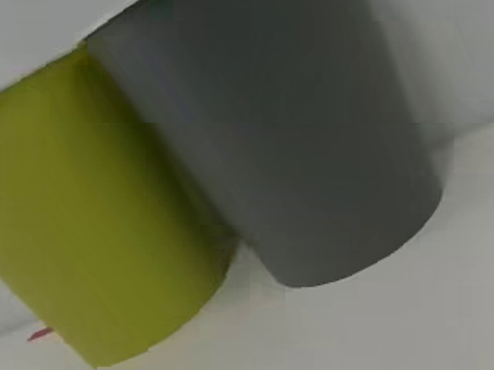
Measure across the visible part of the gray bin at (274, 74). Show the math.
Actual size ~ 15.9 cm
Edges: (189, 169), (387, 54)
Apparent size = sqrt((387 - 189)**2 + (169 - 54)**2) = 229 px
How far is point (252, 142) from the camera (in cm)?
40.1
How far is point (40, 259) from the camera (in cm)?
47.0
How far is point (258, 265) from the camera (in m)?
0.552
